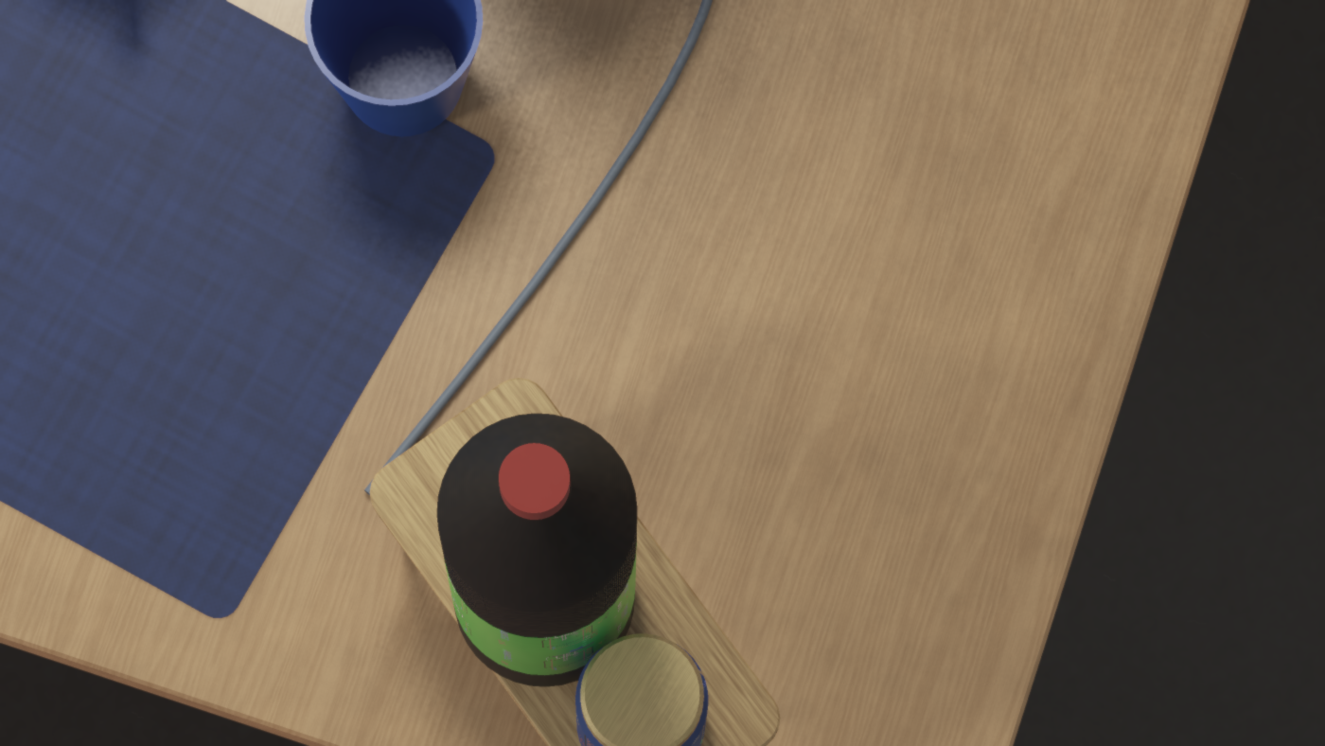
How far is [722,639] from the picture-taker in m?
2.282

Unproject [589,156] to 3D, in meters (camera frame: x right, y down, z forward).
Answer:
(-0.038, -0.112, 2.423)

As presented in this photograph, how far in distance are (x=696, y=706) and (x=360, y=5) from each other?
0.438m

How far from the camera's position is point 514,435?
2.039 meters

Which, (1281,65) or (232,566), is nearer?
(232,566)

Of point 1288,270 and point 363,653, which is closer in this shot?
point 363,653

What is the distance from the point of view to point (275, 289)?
2.406 m

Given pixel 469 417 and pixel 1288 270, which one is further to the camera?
pixel 1288 270

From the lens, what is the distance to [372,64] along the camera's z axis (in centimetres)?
242.7

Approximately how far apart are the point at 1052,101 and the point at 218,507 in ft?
1.568

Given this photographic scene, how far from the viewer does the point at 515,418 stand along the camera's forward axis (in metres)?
2.062

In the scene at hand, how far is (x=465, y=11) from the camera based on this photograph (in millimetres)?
2359

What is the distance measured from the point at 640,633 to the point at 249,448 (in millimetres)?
243

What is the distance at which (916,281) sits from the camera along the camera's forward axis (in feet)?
7.911

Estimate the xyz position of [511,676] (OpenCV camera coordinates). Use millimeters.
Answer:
(-73, 146, 2261)

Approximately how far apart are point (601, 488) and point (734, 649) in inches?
10.67

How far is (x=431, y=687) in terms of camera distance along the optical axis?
7.759ft
